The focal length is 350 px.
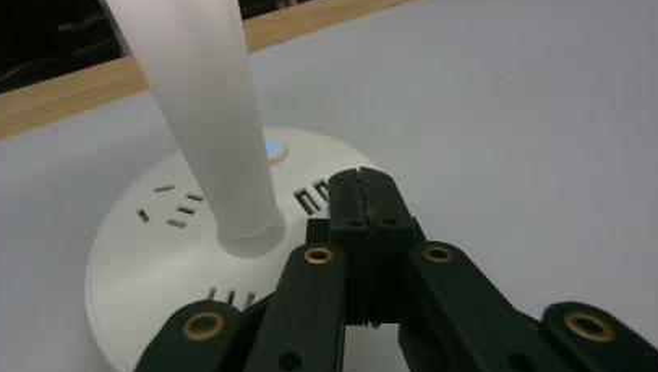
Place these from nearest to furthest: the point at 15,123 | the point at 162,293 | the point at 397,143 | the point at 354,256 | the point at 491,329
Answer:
the point at 491,329 < the point at 354,256 < the point at 162,293 < the point at 397,143 < the point at 15,123

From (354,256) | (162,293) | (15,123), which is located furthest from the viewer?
(15,123)

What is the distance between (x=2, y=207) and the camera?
0.168 m

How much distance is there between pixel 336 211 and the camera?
8.2 centimetres

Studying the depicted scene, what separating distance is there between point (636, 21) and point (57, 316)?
0.433 meters

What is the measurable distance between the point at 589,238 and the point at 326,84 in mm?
166

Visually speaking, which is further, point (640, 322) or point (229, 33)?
point (640, 322)

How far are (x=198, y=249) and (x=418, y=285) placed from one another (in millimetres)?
82

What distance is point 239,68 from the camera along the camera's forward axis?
0.245ft

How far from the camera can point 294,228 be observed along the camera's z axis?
0.410ft

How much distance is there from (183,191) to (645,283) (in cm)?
18.8

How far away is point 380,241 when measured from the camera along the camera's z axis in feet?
0.248

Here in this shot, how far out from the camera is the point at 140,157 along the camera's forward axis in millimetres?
190

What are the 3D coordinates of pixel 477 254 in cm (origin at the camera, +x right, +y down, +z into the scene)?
(6.3, 2.9, 15.1)

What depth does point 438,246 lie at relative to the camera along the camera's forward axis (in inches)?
2.90

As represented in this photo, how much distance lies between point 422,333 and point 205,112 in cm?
6.5

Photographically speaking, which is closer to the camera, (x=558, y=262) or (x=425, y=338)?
(x=425, y=338)

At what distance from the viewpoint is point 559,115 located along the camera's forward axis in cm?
21.2

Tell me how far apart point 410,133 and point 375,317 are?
0.460ft

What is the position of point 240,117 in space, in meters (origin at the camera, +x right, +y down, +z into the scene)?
(-0.021, -0.016, 0.081)

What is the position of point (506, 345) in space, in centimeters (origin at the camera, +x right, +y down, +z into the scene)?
(2.4, 2.2, 4.8)

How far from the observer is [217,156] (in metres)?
0.086

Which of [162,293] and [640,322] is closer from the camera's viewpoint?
[162,293]
